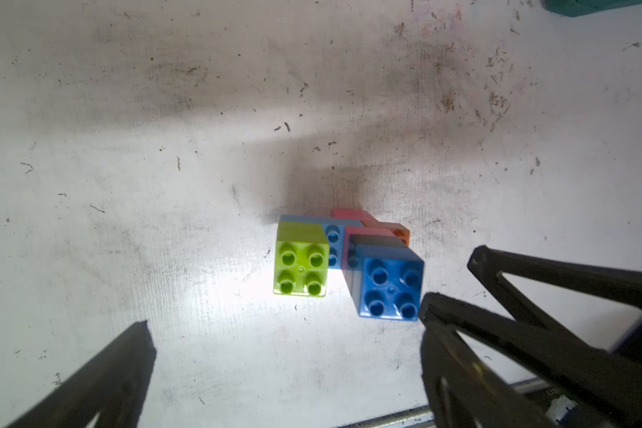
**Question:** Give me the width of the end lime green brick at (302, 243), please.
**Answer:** approximately 34 millimeters

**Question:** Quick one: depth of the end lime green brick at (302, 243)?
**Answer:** approximately 177 millimeters

